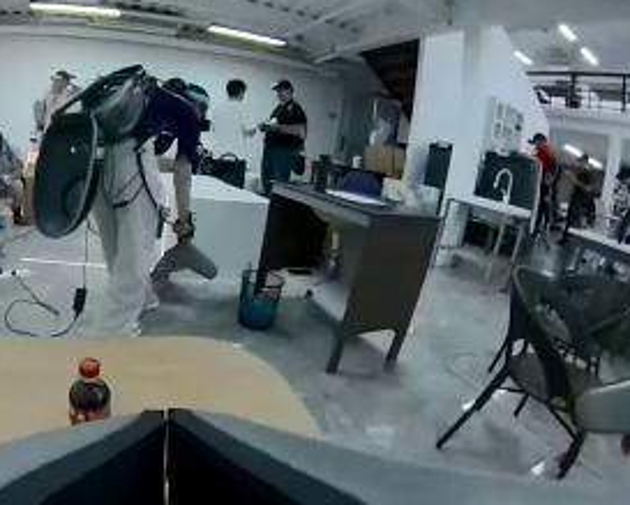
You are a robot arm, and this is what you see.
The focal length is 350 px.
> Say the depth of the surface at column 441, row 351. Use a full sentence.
The camera is separated from the surface at column 441, row 351 by 210.7 cm.
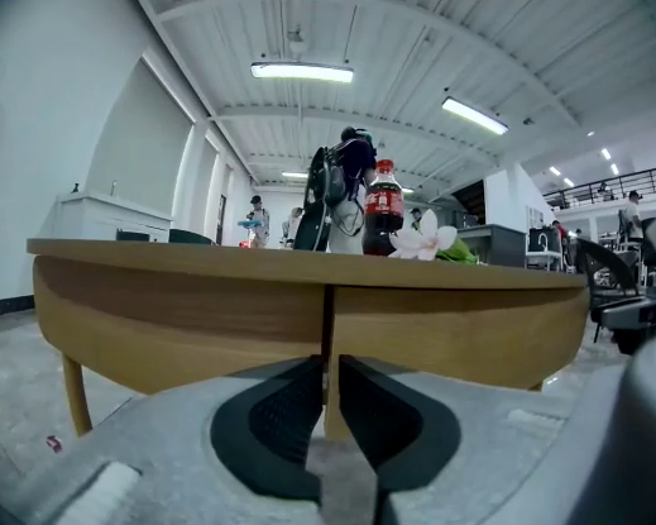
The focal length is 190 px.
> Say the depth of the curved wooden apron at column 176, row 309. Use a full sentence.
The camera is separated from the curved wooden apron at column 176, row 309 by 10.5 cm.
